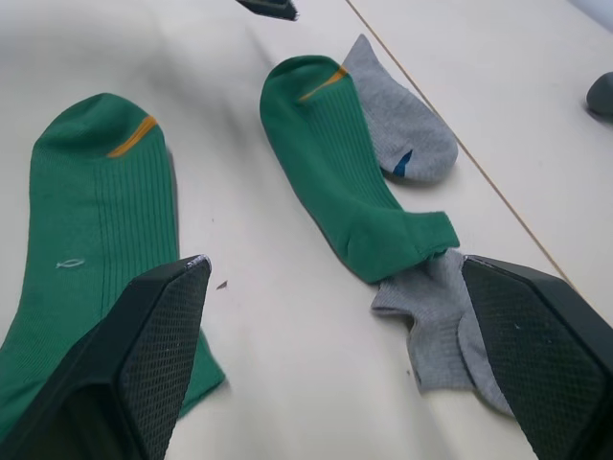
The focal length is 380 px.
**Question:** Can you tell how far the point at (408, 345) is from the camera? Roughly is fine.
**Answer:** 21 cm

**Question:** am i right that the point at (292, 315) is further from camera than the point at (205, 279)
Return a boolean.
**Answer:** true

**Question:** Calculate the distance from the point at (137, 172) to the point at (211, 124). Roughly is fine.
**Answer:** 7 cm

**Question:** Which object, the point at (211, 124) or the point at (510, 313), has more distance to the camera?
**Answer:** the point at (211, 124)

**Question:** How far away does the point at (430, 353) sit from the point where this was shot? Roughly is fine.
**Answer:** 21 cm

